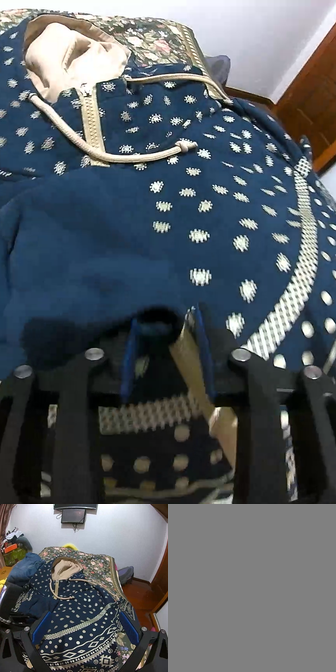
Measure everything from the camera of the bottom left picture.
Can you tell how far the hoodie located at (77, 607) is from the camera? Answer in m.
0.255 meters
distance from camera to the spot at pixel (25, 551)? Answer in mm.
1232 millimeters
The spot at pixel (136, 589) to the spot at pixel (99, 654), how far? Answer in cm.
158.2 centimeters
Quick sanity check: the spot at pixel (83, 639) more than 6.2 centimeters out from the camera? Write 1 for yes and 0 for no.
1
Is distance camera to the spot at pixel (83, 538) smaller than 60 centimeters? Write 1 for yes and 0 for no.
0
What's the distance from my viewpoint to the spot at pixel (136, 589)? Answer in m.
1.342 meters
